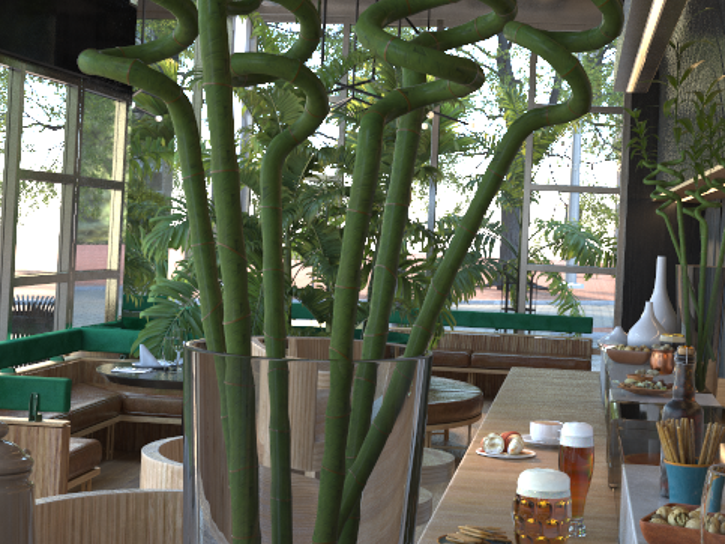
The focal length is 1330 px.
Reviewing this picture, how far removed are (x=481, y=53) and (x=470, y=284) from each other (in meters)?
2.37

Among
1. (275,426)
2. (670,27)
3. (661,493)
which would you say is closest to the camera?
(275,426)

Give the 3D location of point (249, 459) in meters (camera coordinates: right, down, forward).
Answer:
(-0.08, 0.14, 1.01)

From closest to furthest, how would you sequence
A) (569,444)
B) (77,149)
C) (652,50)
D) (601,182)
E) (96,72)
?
(96,72), (569,444), (652,50), (77,149), (601,182)

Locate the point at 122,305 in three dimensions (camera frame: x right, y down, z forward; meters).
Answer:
(-1.71, 0.23, 9.74)

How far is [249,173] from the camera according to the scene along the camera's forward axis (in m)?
9.86

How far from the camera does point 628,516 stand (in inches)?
92.8

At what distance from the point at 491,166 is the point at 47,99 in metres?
8.60

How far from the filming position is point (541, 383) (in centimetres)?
545

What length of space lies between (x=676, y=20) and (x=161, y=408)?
5.93 meters

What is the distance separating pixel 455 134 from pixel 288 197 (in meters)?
3.90

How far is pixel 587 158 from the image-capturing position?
13.3m

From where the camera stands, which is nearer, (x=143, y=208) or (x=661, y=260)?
(x=661, y=260)

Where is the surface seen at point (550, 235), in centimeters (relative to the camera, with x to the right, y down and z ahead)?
(191, -37, 1342)

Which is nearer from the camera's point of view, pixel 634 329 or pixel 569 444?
pixel 569 444

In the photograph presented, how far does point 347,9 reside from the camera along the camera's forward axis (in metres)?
13.6

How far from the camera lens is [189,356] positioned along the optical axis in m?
1.05

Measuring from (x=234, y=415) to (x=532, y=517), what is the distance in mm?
1573

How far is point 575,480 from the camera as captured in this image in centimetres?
272

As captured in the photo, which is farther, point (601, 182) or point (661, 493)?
point (601, 182)

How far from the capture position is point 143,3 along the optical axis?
385 inches

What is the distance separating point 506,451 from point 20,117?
231 inches

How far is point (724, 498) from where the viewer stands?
4.88 feet
